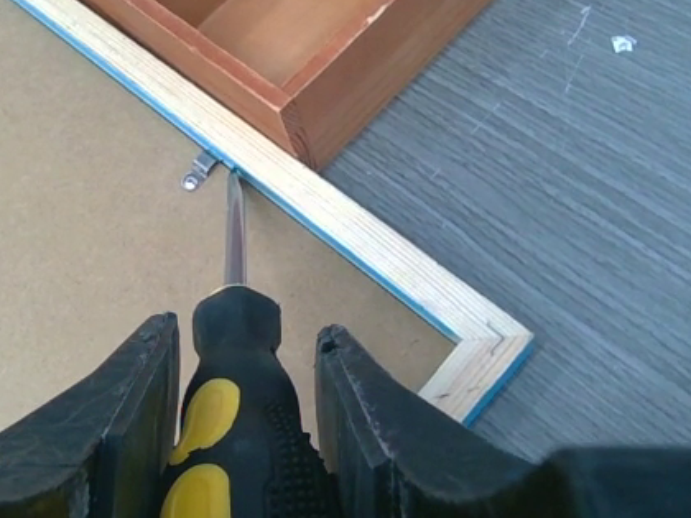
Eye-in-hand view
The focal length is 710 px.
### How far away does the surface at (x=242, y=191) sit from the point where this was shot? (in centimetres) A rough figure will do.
26 cm

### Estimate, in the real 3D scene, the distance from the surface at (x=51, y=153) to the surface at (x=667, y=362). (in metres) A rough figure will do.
0.23 m

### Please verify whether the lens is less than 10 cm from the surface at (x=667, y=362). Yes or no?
no

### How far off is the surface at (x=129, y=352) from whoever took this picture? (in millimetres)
123 mm

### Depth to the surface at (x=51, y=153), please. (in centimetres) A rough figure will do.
27 cm

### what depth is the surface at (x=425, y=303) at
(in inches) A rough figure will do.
9 in

